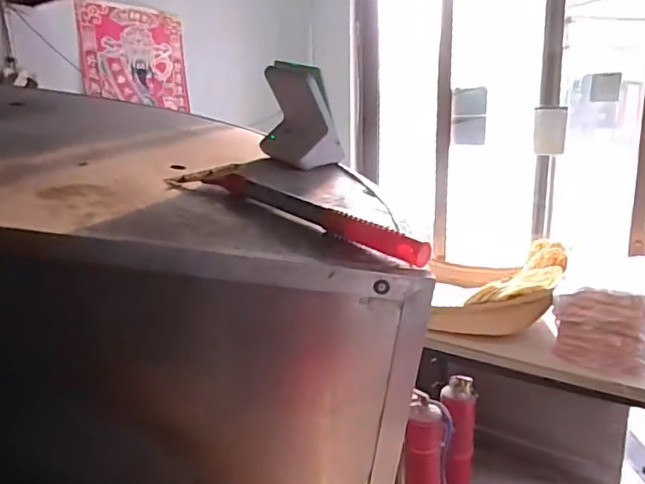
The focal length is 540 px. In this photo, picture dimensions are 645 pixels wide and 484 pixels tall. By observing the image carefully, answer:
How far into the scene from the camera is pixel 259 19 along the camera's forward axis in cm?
232.3

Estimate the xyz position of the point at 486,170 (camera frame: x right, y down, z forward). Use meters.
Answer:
(0.683, -0.297, 2.230)

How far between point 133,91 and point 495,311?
4.616 ft

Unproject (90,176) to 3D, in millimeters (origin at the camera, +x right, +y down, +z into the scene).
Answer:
(-276, -78, 642)

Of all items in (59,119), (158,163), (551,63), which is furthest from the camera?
(551,63)

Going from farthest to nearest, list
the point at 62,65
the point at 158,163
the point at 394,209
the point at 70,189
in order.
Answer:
the point at 394,209 > the point at 62,65 > the point at 158,163 > the point at 70,189

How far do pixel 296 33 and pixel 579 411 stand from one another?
1943 mm

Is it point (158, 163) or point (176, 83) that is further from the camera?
point (176, 83)

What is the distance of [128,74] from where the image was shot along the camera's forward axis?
1830mm

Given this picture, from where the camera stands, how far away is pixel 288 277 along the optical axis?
1.581ft

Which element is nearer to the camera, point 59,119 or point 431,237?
point 59,119

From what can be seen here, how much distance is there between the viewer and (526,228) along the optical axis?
2.254 metres

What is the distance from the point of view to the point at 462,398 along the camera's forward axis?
82.47 inches

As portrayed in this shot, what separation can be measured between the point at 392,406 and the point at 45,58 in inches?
60.88

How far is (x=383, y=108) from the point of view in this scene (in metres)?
2.362

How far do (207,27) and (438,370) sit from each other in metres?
1.726

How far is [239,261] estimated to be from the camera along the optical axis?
476 mm

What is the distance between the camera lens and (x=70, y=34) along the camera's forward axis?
163.1 cm

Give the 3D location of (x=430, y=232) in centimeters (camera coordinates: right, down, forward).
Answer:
(47.9, -4.0, 237.8)

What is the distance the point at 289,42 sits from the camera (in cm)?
239.9

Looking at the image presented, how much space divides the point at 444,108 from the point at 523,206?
523 mm

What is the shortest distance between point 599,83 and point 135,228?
1.922 meters

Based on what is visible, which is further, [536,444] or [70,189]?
[536,444]
